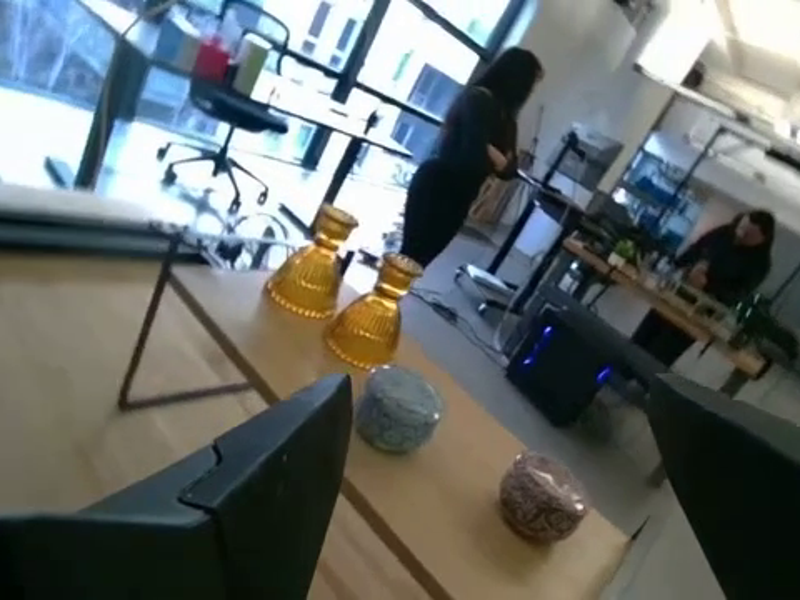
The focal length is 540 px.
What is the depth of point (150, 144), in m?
3.184
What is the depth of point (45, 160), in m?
2.499
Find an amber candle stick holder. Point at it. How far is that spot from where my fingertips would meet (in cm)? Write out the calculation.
Where the fingertips would meet: at (512, 394), depth ≈ 10.9 cm
Amber candle stick holder: at (304, 284), depth ≈ 49.0 cm
Forward = object depth - fingertip depth = 49.0 - 10.9 = 38.1 cm
Right of the fingertips ≈ -15.3 cm
Down from the fingertips ≈ -3.5 cm
Straight-line distance = sqrt(forward^2 + right^2 + down^2) = sqrt(38.1^2 + (-15.3)^2 + (-3.5)^2) = 41.2 cm
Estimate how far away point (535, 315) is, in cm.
322.3
